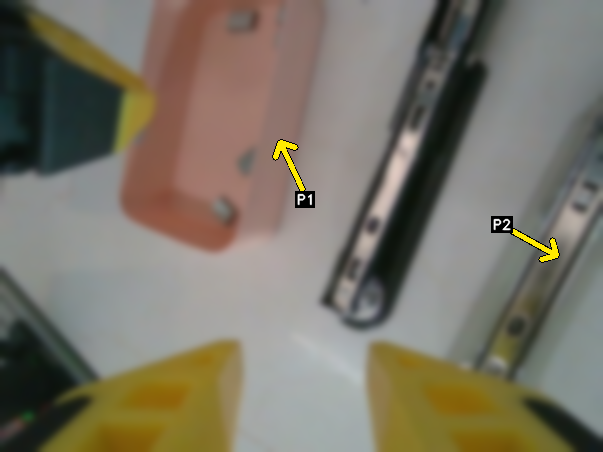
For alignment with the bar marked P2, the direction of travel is right.
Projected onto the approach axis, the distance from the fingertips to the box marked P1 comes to 6.0 inches.
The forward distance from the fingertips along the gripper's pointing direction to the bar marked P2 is 2.1 inches.
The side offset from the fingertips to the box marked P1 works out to 0.6 inches left.
